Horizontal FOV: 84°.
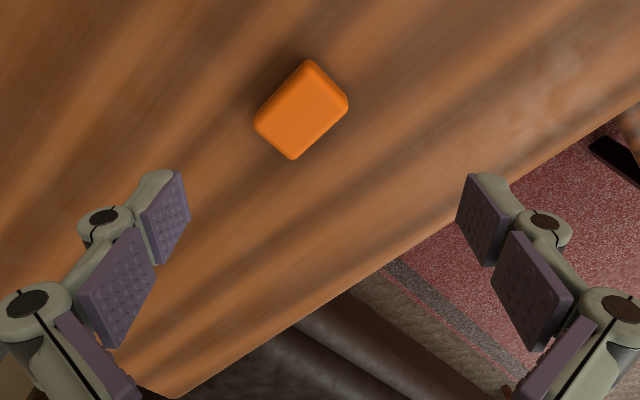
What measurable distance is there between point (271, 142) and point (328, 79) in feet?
0.17

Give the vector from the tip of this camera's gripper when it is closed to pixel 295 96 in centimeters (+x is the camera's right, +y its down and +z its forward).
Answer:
(-1.6, -6.0, 7.4)

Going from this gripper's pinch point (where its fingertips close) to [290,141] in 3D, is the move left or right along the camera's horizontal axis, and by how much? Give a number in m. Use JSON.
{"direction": "left", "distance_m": 0.020}

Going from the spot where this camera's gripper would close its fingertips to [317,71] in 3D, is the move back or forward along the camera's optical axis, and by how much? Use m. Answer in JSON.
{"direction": "forward", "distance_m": 0.072}

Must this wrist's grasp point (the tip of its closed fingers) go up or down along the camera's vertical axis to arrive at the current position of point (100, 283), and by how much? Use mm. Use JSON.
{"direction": "down", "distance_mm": 22}

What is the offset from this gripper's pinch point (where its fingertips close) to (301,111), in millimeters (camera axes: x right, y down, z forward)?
(-13, -52, 79)

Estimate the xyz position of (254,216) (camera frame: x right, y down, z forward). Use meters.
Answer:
(-0.054, 0.014, 0.296)

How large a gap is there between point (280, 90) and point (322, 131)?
36 mm

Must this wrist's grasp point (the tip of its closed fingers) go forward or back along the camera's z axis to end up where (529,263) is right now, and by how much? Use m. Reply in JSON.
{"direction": "back", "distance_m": 0.044}

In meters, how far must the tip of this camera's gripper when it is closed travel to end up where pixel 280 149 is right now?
0.10

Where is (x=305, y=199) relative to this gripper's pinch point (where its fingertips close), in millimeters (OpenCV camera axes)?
(-13, 2, 147)

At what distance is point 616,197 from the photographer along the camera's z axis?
1.20 metres

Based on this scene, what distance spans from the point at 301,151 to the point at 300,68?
0.05 m

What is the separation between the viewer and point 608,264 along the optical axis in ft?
4.50

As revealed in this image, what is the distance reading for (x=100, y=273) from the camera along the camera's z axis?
89 mm

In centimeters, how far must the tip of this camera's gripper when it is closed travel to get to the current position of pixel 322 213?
15.5

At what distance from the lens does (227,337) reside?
388 millimetres

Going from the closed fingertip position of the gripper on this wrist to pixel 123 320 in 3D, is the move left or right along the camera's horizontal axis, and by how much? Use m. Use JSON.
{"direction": "left", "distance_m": 0.055}

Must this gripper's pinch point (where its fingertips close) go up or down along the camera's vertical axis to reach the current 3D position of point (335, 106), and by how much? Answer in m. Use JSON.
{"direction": "up", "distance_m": 0.055}

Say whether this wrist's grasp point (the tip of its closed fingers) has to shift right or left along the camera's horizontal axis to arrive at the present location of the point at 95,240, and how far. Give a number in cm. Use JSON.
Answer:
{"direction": "left", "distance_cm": 6.5}
